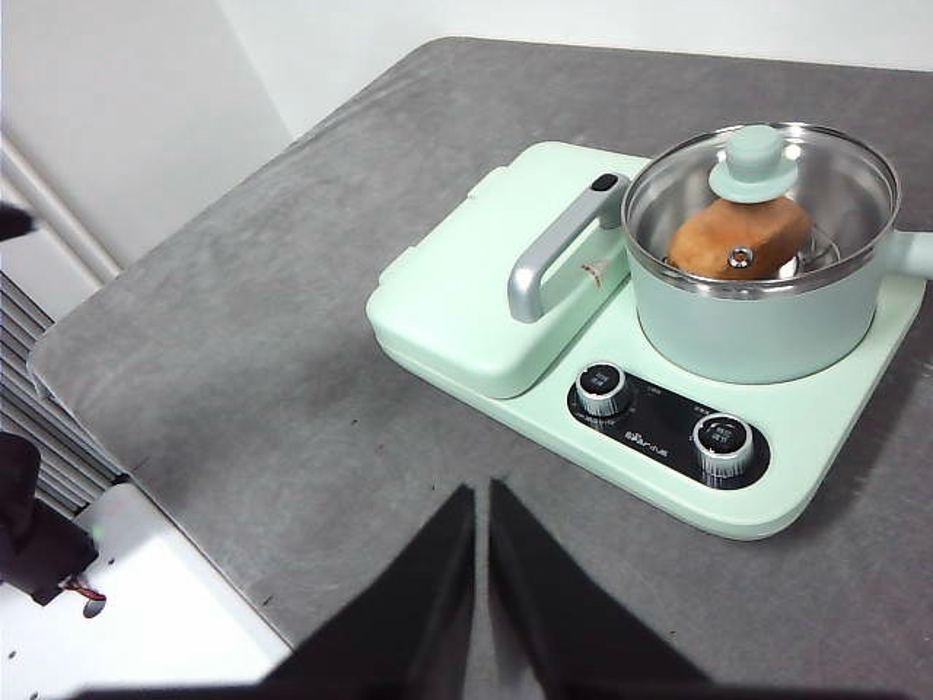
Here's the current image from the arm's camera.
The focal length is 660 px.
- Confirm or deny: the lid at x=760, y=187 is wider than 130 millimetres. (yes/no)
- No
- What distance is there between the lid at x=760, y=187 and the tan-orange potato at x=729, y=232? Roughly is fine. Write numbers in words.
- Thirty-one millimetres
